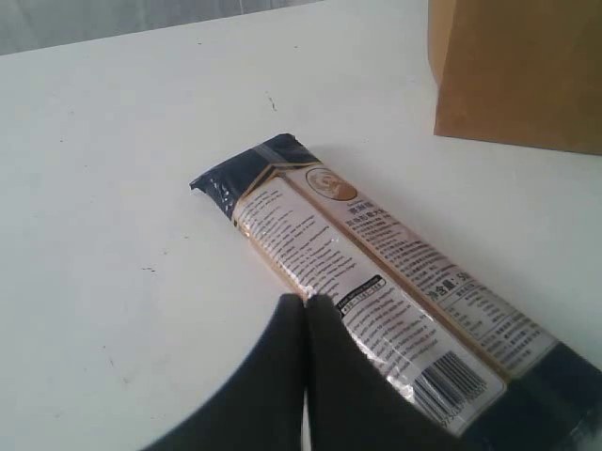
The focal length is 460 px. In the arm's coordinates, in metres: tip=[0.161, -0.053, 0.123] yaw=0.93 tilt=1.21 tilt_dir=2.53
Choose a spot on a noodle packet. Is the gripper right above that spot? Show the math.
Noodle packet: at (376, 272)
Spot straight below the gripper: below the image
Gap right in the image: about 0.036 m
Gap up in the image: about 0.103 m
Image right, in the arm's axes = (cos(yaw), sin(yaw)) = (cos(0.93), sin(0.93)) = (0.598, 0.802)
Image up, in the arm's axes = (-sin(yaw), cos(yaw)) = (-0.802, 0.598)
Move = gap right * image right + gap up * image up = 0.036 * (0.598, 0.802) + 0.103 * (-0.802, 0.598) = (-0.061, 0.090) m
New position = tip + move = (0.161, -0.053) + (-0.061, 0.090) = (0.100, 0.037) m
Length of the move = sqrt((-0.061)^2 + 0.090^2) = 0.109 m
Lined up (within 0.02 m)? 0.109 >= 0.02, so no
